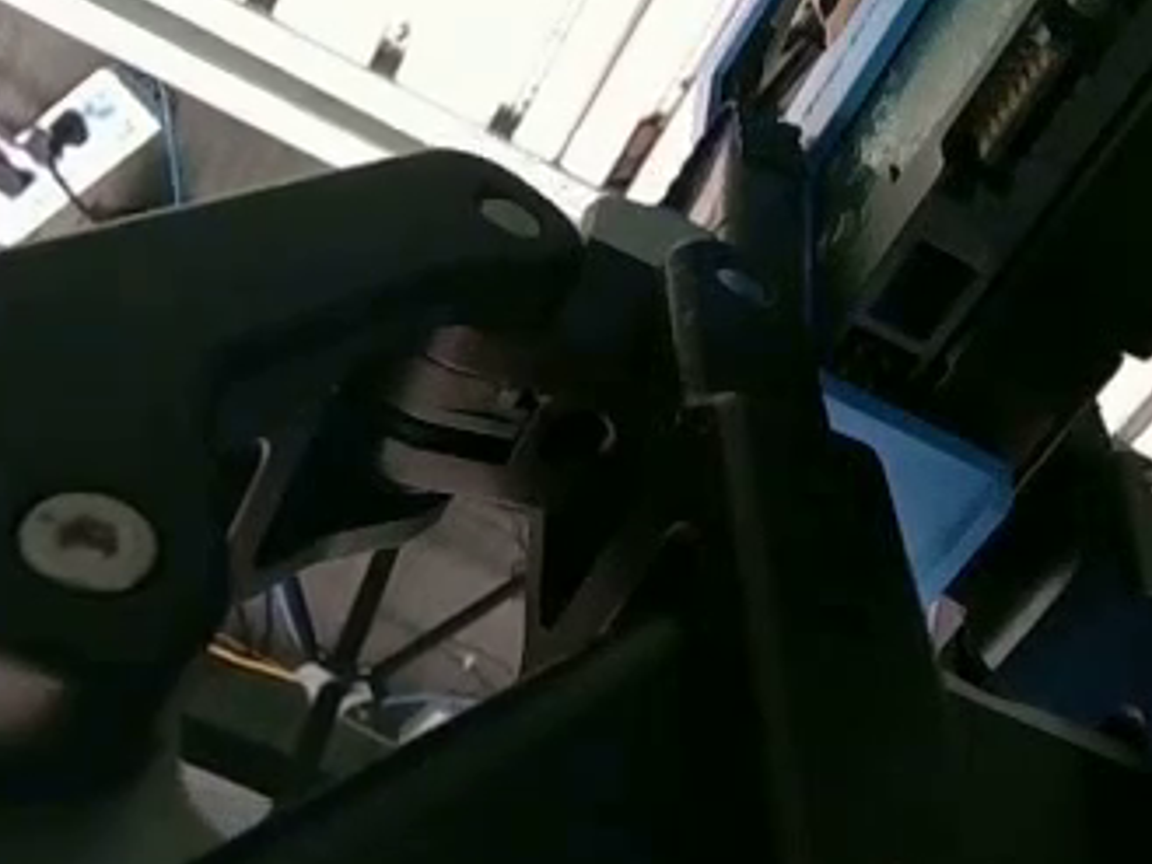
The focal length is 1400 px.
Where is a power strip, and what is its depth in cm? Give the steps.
Location: (117, 117)
Edge pixels: (30, 127), (81, 193)
Apparent size = √((81 - 30)² + (193 - 127)²) = 83 px
Physical size ≈ 7.6 cm
Depth = focal length × physical size / apparent size = 1400 × 7.6 / 83 = 128.2 cm
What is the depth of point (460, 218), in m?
0.106
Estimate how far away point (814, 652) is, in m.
0.079
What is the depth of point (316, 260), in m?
0.094
